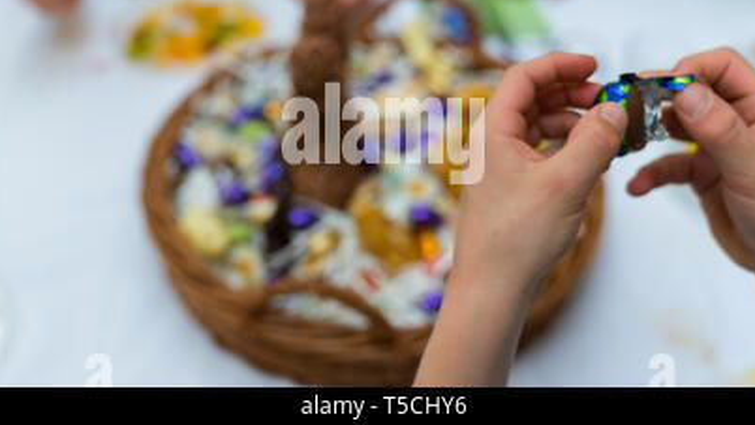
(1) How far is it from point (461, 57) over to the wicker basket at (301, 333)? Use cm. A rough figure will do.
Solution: 48cm
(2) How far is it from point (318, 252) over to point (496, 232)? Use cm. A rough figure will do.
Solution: 36cm
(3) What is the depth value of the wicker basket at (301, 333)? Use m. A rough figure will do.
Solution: 0.80m
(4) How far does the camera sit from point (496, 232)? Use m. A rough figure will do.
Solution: 0.59m
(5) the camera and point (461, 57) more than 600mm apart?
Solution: yes
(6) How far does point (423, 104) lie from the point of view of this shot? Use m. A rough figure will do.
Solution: 1.05m
